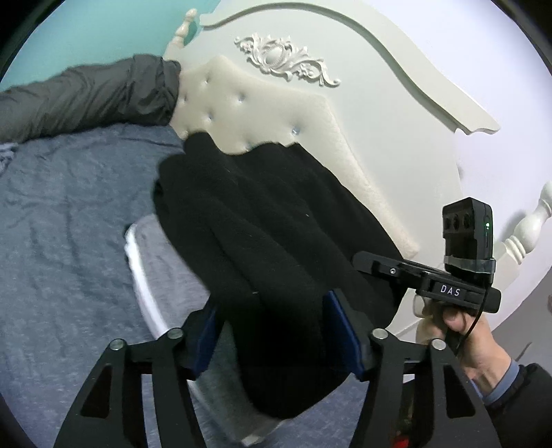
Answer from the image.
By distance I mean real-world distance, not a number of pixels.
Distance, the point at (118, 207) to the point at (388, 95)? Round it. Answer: 60 cm
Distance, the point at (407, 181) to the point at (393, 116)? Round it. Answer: 12 cm
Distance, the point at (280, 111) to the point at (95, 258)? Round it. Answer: 49 cm
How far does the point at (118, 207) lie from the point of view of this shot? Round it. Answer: 37 cm
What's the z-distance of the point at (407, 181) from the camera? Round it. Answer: 32 cm
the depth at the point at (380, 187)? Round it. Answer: 36 cm
